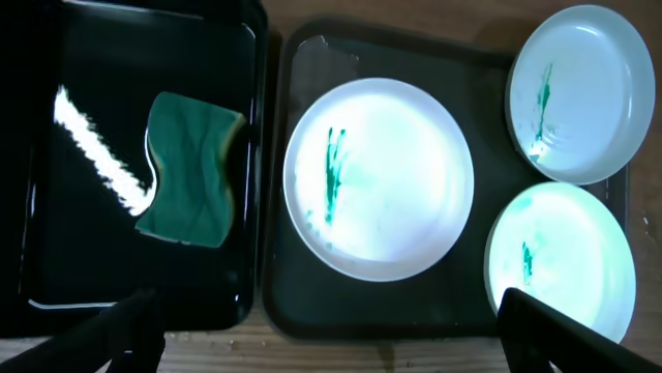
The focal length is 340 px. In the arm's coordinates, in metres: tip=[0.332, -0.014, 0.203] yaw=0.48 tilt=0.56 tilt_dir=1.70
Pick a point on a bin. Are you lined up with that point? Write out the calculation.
Bin: at (41, 260)
Where the gripper would land: (279, 239)
Offset right in the image ≈ -0.185 m
Offset up in the image ≈ -0.015 m
Image right, in the arm's axes = (cos(yaw), sin(yaw)) = (cos(0.48), sin(0.48)) = (0.887, 0.462)
Image up, in the arm's axes = (-sin(yaw), cos(yaw)) = (-0.462, 0.887)
Move = offset right · image right + offset up · image up = -0.185 · (0.887, 0.462) + (-0.015) · (-0.462, 0.887) = (-0.157, -0.099) m
New position = tip + move = (0.332, -0.014) + (-0.157, -0.099) = (0.175, -0.113) m
Length of the move = √((-0.157)² + (-0.099)²) = 0.186 m
Lined up (within 0.02 m)? 0.186 ≥ 0.02, so no
